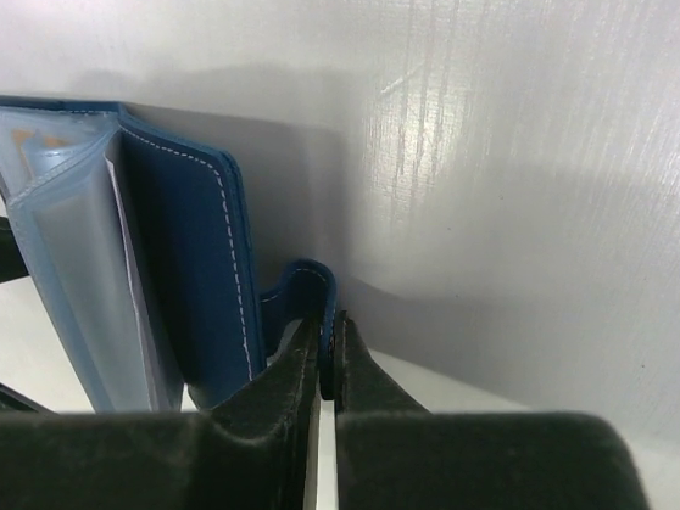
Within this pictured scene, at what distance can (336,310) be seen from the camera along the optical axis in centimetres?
14.8

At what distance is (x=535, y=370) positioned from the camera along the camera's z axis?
12.4 cm

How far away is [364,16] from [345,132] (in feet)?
0.09

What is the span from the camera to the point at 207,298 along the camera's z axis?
0.409 ft

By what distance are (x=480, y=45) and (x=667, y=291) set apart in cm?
6.5

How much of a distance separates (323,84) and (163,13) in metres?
0.05

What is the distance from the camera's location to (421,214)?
119mm

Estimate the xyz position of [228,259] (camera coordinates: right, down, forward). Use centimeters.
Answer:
(-2.6, 0.1, 11.3)

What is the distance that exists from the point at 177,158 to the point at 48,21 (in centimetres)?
8.2

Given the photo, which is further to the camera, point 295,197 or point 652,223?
point 295,197

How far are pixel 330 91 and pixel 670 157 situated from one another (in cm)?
7.2

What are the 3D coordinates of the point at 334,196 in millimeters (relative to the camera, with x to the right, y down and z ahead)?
(-1, -16, 128)

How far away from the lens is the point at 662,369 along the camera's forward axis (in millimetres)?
108

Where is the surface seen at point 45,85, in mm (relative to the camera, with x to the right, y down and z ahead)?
(-99, -57, 162)

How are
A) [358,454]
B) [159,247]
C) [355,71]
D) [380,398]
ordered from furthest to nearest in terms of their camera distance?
[159,247], [355,71], [380,398], [358,454]

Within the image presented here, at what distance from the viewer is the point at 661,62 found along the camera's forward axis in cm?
8.2

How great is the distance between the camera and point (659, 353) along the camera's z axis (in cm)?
10.6

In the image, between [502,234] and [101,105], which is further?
[101,105]

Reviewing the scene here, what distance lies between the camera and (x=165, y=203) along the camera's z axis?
120mm

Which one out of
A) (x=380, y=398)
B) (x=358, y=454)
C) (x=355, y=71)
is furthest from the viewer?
(x=355, y=71)

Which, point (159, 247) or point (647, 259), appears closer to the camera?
point (647, 259)

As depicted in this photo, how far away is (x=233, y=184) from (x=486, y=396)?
0.301ft

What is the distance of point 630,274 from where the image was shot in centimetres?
10.1
